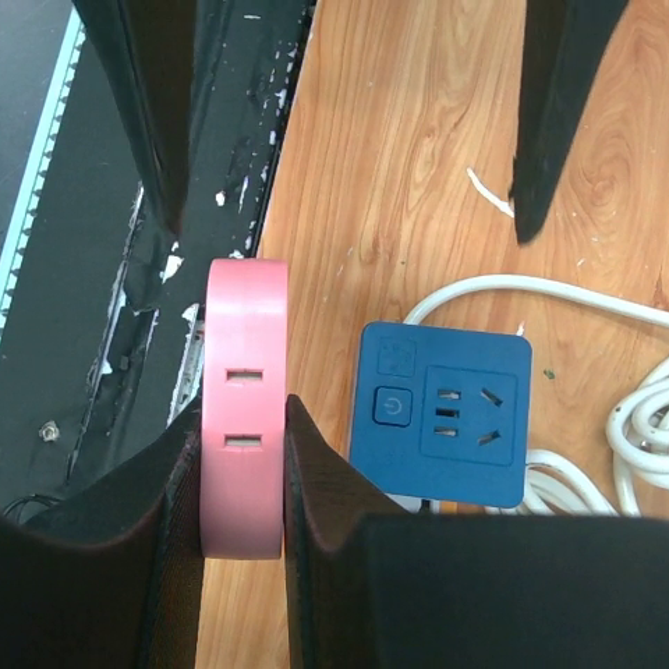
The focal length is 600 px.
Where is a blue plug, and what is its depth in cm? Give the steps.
Position in the image: (443, 383)
Edges: (354, 405), (527, 423)
Apparent size = sqrt((527 - 354)**2 + (423 - 405)**2) = 174 px
True size ~ 5.8 cm
Depth = focal length * true size / apparent size = 600 * 5.8 / 174 = 20.0 cm
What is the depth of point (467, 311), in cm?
29.9
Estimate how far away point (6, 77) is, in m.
0.331
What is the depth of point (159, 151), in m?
0.135
